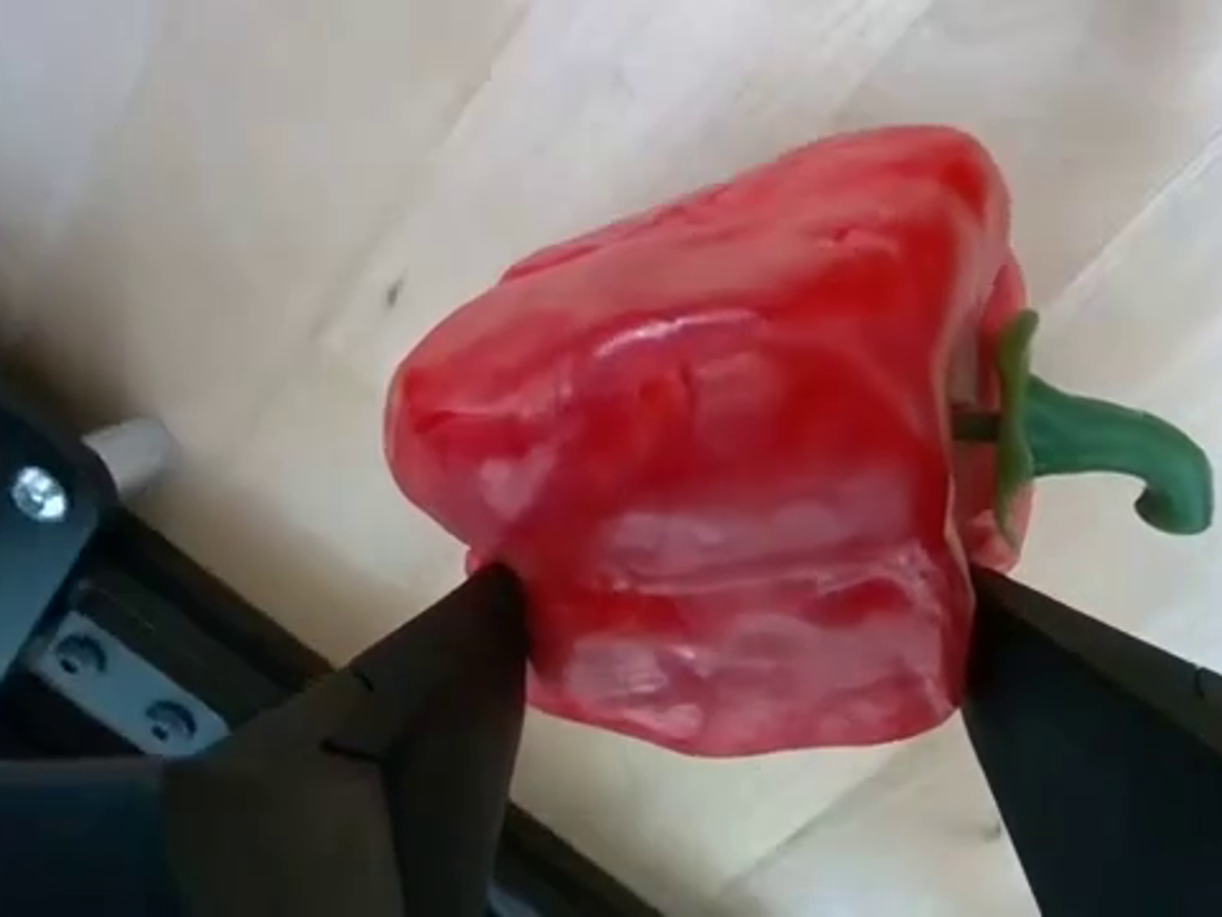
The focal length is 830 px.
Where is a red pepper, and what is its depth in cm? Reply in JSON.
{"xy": [724, 424], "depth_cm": 8.0}
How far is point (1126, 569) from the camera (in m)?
0.150
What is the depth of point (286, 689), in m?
0.182
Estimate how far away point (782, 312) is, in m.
0.078
